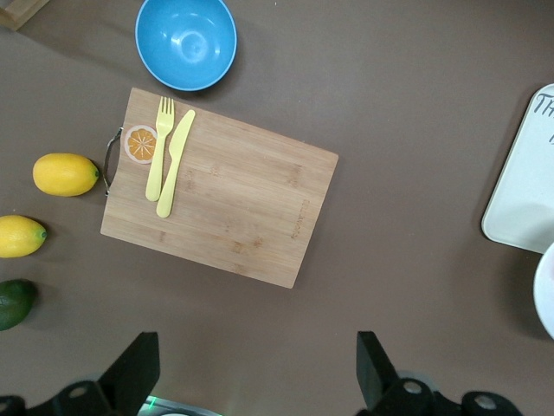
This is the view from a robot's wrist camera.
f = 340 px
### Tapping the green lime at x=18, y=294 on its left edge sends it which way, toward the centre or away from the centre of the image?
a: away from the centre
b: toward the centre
b

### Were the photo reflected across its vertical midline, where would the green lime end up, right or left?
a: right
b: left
a

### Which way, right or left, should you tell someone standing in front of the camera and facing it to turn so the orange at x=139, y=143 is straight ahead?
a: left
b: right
b

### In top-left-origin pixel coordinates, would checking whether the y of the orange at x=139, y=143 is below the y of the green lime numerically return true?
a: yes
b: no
a

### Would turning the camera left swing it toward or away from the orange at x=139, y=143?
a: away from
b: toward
b

